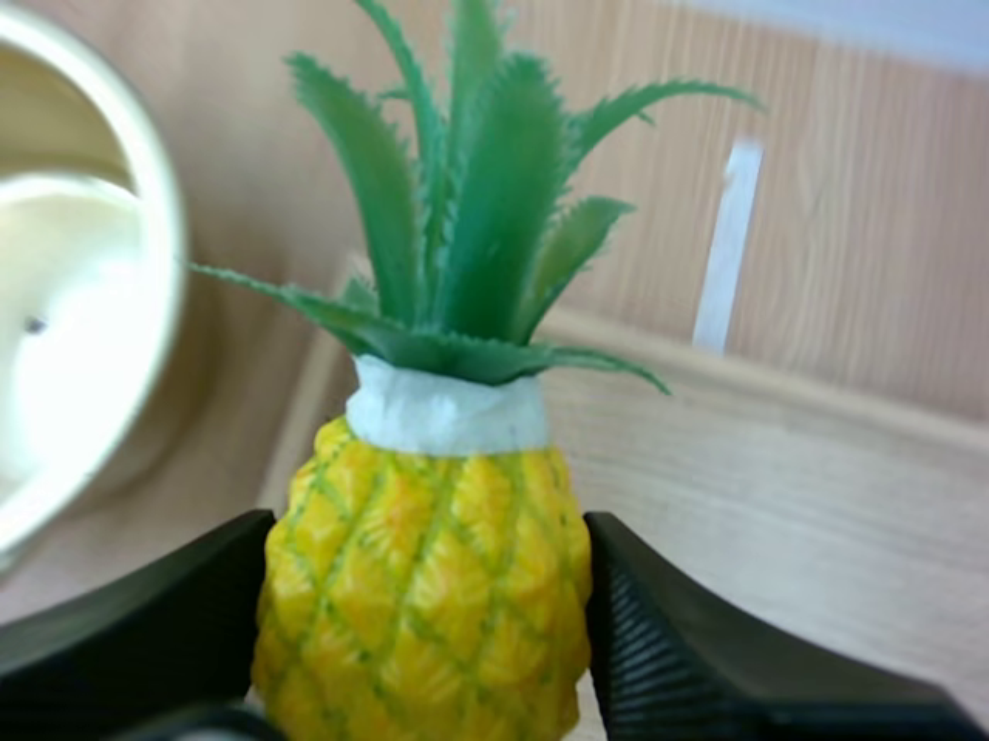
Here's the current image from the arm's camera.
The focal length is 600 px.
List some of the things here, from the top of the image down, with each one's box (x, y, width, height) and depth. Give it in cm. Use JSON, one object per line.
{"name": "cream round bowl", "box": [0, 2, 185, 566], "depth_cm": 23.3}
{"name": "white tape strip", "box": [694, 140, 69, 214], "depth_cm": 23.5}
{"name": "wooden tray", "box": [260, 310, 729, 412], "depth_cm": 20.9}
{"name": "white tape strip", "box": [346, 355, 204, 102], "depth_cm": 9.4}

